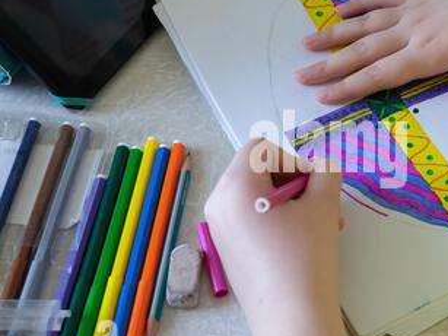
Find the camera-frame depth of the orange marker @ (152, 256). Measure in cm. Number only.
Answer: 69.7
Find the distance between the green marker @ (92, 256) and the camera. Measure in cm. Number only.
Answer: 69.5
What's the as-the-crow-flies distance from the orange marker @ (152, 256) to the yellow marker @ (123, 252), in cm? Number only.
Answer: 1.9
